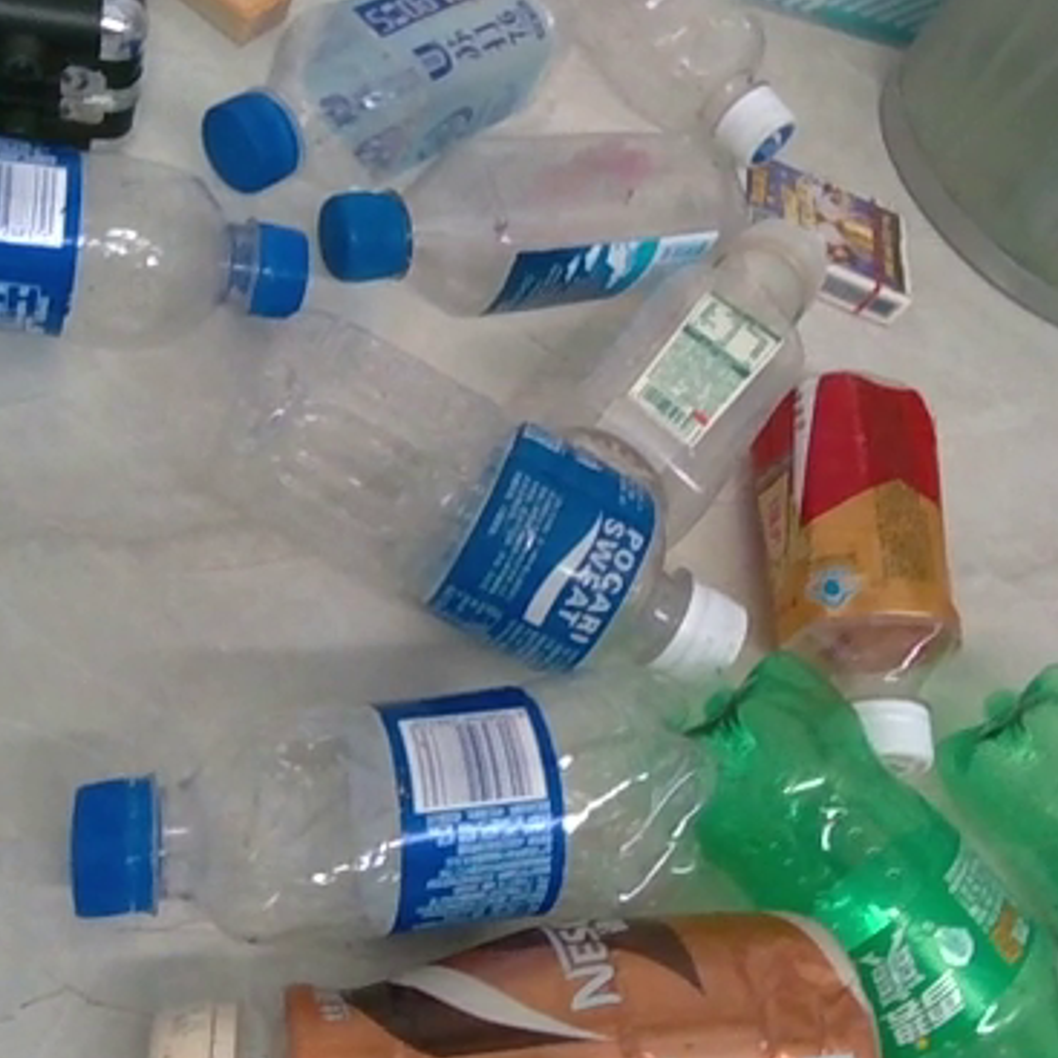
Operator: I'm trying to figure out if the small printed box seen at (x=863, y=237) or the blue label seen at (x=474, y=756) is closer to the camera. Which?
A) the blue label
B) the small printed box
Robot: A)
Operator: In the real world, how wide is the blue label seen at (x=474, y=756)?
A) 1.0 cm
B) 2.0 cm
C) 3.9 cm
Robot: C)
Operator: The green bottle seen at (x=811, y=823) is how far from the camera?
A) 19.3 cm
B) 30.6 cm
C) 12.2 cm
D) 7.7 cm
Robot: B)
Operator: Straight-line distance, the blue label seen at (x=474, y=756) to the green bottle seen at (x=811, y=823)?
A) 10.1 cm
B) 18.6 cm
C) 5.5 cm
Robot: A)
